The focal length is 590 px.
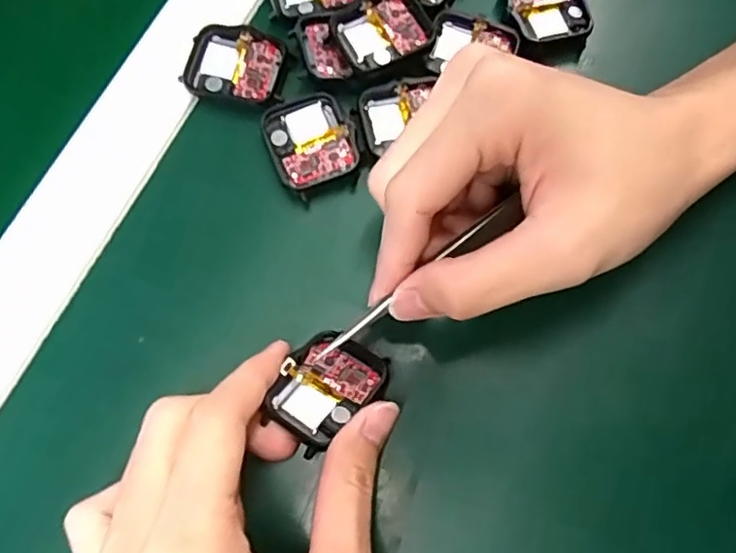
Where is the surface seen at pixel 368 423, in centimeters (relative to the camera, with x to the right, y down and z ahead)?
(0.1, 5.3, 21.5)

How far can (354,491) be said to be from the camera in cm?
20.3

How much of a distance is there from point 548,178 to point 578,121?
21mm

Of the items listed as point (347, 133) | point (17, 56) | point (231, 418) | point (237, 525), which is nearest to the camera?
point (237, 525)

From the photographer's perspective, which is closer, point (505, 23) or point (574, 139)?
point (574, 139)

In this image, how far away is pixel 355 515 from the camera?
0.199 meters

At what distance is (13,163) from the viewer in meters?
1.512

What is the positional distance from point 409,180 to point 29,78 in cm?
149.5

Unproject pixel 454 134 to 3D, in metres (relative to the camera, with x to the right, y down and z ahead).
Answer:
(0.028, -0.045, 0.189)

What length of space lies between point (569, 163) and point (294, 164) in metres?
0.125

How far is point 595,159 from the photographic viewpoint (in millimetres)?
193

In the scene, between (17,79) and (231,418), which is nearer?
(231,418)

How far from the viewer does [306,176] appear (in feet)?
0.865

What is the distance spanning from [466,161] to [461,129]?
0.034 ft

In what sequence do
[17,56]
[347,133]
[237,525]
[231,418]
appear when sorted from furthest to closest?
[17,56] > [347,133] > [231,418] > [237,525]

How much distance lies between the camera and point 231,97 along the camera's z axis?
0.273m

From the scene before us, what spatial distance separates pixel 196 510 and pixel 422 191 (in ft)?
0.389

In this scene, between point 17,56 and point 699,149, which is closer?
point 699,149

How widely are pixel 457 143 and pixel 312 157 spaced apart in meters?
0.094

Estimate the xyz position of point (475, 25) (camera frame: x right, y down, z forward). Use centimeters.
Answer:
(5.2, -12.0, 28.1)

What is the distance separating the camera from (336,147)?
0.267m

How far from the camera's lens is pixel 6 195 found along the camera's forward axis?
154.5cm

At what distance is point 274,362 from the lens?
0.758 feet
